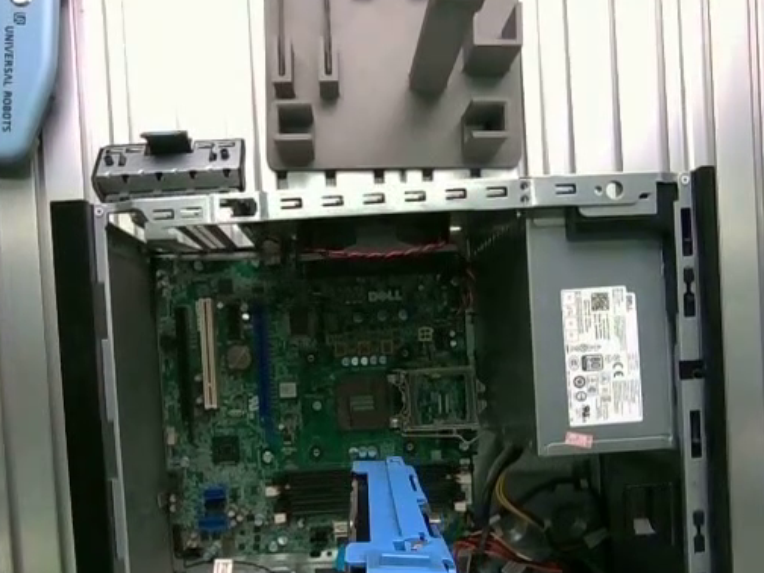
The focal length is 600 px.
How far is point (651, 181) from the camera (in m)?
0.322
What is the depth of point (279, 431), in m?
0.474
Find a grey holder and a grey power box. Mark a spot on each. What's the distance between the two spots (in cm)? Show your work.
Grey holder: at (425, 97), depth ~ 48.3 cm
Grey power box: at (576, 340), depth ~ 33.8 cm
Gap across the image ~ 21.4 cm
Depth gap = 48.3 - 33.8 = 14.5 cm
Total distance = sqrt(gap across the image**2 + depth gap**2) = sqrt(21.4**2 + 14.5**2) = 25.8 cm
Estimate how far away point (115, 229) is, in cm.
35.1
